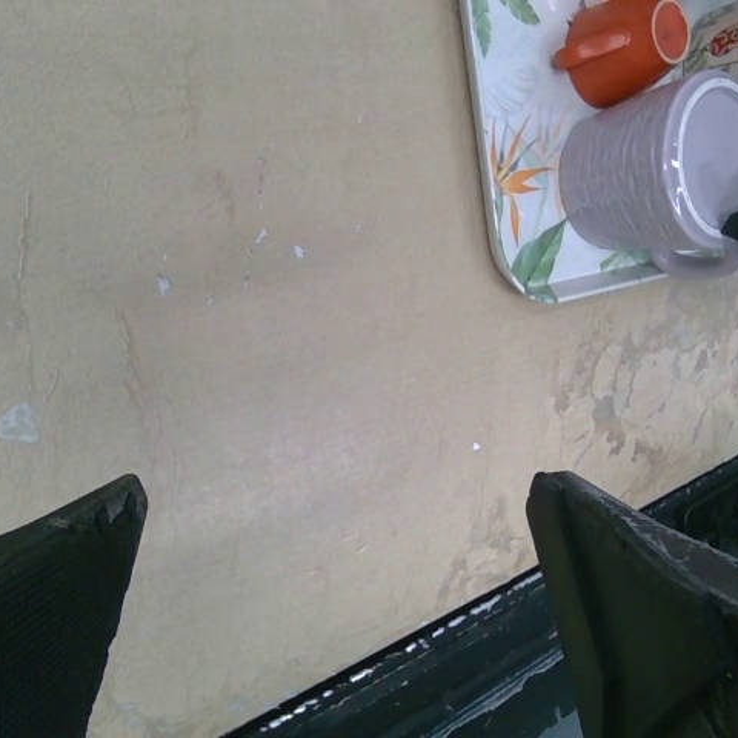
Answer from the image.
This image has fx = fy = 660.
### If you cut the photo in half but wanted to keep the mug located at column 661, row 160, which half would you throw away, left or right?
left

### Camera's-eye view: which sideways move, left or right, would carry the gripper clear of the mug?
left

